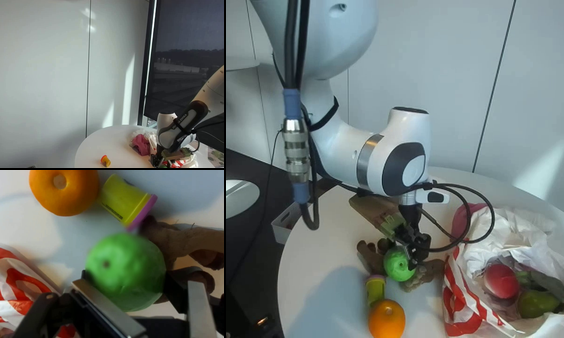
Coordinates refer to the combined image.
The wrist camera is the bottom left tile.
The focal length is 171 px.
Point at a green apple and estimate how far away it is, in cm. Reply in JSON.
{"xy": [125, 267], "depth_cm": 12.6}
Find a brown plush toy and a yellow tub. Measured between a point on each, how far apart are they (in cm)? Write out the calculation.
Brown plush toy: pixel (190, 239), depth ≈ 17.2 cm
Yellow tub: pixel (120, 200), depth ≈ 18.4 cm
Offset in the image plane ≈ 8.1 cm
Depth offset = 18.4 − 17.2 = 1.2 cm
Total distance = √(offset in the image plane² + depth offset²) = √(8.1² + 1.2²) = 8.2 cm
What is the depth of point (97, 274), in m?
0.135
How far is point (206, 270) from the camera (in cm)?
23.9
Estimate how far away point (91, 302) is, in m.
0.096
